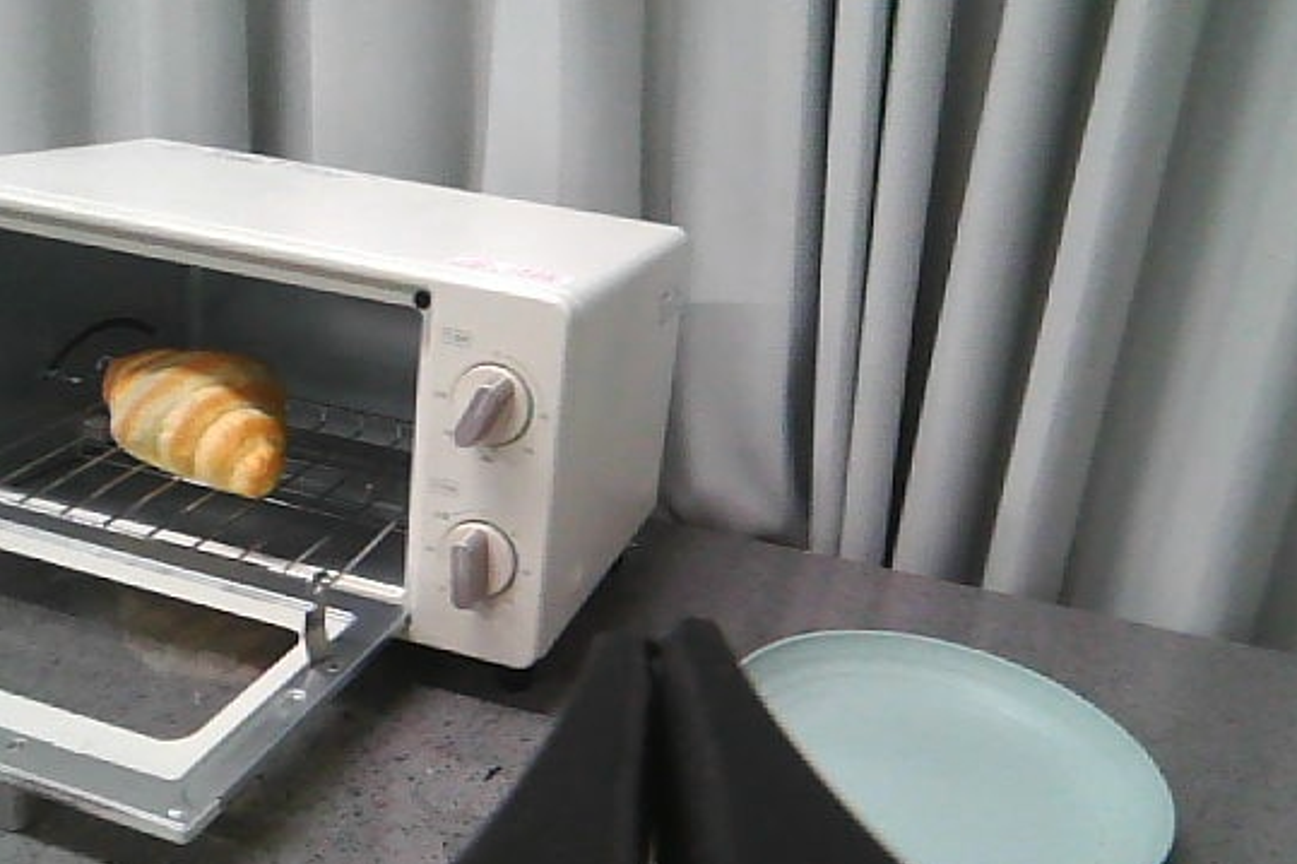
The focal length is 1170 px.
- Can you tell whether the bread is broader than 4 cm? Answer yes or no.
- yes
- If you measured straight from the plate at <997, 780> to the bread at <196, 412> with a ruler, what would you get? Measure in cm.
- 42.0 cm
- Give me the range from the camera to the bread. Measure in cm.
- 57.8 cm
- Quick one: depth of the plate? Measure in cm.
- 54.9 cm
